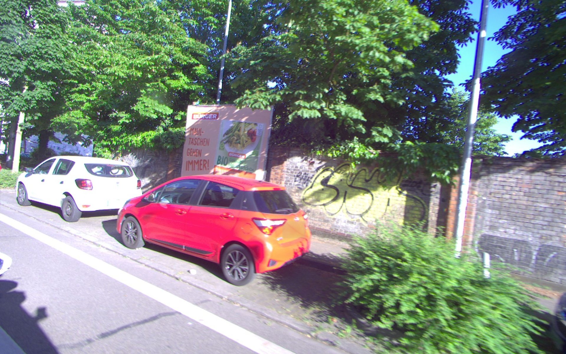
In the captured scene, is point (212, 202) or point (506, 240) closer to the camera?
point (212, 202)

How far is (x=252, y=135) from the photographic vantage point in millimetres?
8835

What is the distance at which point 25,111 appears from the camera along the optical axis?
11.3m

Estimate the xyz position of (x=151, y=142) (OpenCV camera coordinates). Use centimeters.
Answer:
(-505, -156, 1108)

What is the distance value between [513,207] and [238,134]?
23.3 feet

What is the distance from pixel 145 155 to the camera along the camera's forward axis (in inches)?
453

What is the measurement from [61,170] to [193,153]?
3.80 meters

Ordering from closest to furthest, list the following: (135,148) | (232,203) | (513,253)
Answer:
(232,203), (513,253), (135,148)

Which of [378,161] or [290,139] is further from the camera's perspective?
[290,139]

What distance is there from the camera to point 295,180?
7.99 meters

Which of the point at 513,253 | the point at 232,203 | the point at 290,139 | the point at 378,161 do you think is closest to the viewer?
the point at 232,203

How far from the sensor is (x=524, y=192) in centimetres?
550

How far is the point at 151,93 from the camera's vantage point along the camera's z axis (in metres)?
11.7

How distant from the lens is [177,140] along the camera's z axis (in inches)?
400

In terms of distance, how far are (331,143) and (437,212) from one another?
2.95m

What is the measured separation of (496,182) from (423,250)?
327 centimetres

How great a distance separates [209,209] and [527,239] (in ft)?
19.0

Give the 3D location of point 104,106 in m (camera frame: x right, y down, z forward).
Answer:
(-8.60, -3.63, 13.91)

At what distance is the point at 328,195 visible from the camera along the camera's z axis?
7478 mm

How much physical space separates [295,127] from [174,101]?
269 inches

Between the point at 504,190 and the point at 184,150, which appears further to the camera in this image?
the point at 184,150

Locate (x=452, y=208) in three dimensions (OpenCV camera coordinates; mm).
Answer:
(3474, 470, 6019)

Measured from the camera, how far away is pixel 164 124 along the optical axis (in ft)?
38.2
